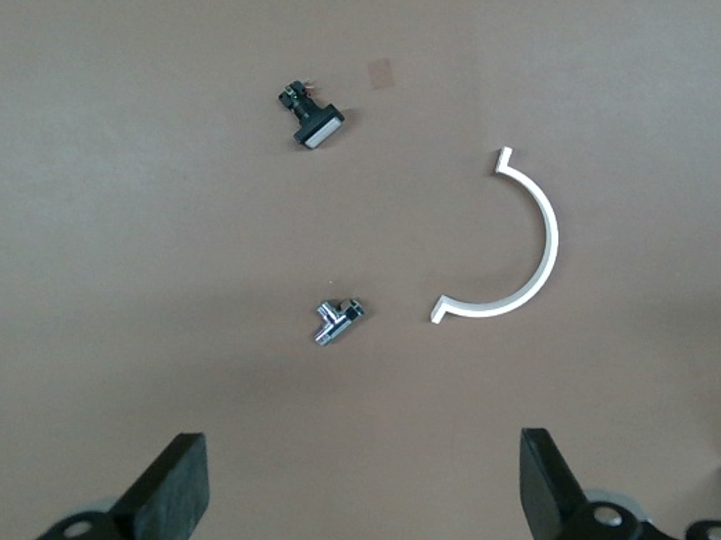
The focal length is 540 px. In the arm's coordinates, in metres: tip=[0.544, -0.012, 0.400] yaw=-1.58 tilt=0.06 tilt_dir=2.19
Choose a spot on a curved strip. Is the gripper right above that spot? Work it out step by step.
Curved strip: pixel (445, 305)
Where the gripper would land: (410, 252)
Gap right in the image ≈ 0.036 m
Gap up in the image ≈ -0.054 m
Image right, in the arm's axes = (cos(yaw), sin(yaw)) = (cos(-1.58), sin(-1.58)) = (-0.009, -1.000)
Image up, in the arm's axes = (-sin(yaw), cos(yaw)) = (1.000, -0.009)
Move = gap right * image right + gap up * image up = 0.036 * (-0.009, -1.000) + (-0.054) * (1.000, -0.009) = (-0.054, -0.036) m
New position = tip + move = (0.544, -0.012) + (-0.054, -0.036) = (0.490, -0.048) m
Length of the move = sqrt((-0.054)^2 + (-0.036)^2) = 0.065 m
Lined up (within 0.02 m)? 0.065 >= 0.02, so no
